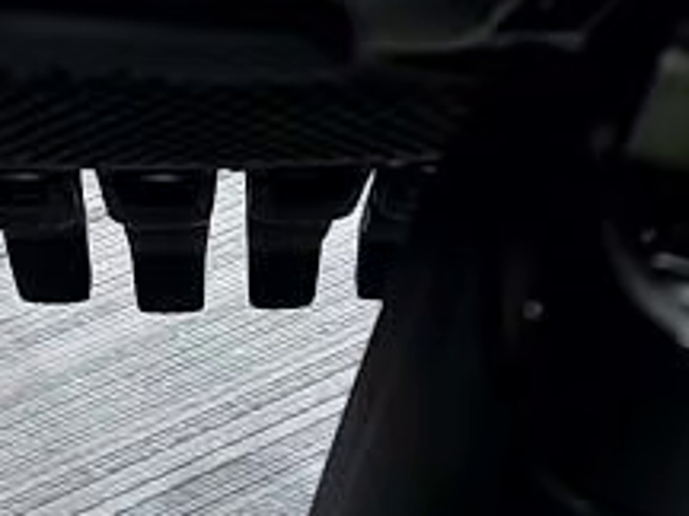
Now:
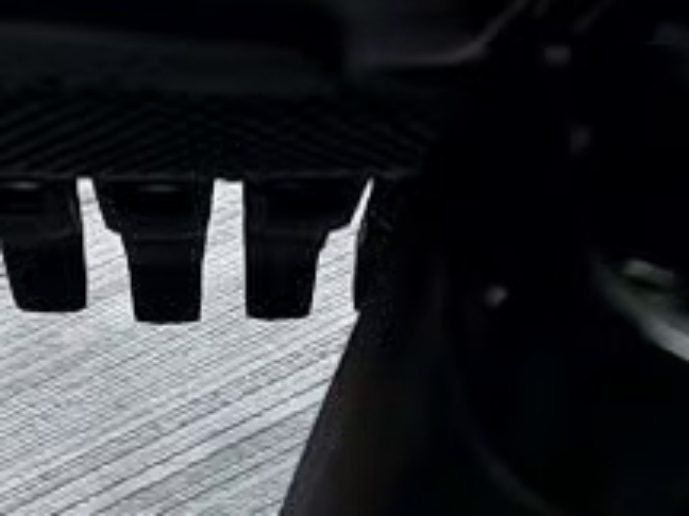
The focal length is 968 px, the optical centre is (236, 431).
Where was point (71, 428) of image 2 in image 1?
out of view
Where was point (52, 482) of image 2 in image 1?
out of view
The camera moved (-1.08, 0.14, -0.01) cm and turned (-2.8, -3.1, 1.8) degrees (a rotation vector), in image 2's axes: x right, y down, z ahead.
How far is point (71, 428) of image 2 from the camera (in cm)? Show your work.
Match in image 1: out of view, so can't triangulate
Estimated depth: about 65.5 cm
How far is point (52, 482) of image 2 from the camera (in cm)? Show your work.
Match in image 1: out of view, so can't triangulate
Estimated depth: about 64.4 cm
